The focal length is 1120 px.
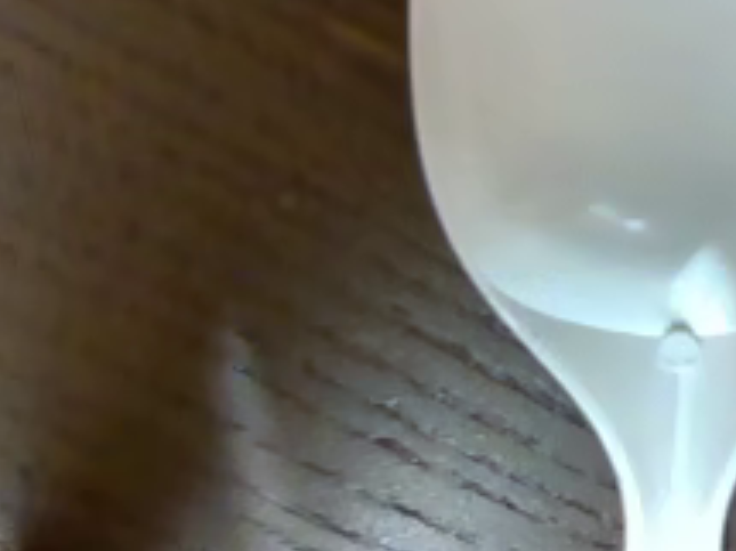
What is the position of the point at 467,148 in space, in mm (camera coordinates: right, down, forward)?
(7, -9, 77)

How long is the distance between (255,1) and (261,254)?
0.02 meters

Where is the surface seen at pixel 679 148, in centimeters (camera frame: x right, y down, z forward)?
(2.2, -0.9, 7.4)

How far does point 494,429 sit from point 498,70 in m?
0.03

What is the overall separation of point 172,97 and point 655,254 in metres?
0.04

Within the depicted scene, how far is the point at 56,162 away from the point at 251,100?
0.02 metres

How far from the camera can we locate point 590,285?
0.08m

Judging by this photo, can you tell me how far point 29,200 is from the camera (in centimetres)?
8.8

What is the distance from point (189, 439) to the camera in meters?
0.10

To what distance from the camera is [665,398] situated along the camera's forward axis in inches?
3.31

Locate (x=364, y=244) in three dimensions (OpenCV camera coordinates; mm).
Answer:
(0, -2, 86)

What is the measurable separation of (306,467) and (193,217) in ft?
0.08

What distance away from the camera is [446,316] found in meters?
0.09

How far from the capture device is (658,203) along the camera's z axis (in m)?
0.08

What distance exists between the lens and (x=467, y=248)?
0.08 metres

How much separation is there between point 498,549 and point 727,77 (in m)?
0.05

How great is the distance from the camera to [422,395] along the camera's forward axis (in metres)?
0.09

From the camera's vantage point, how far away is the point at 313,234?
86mm
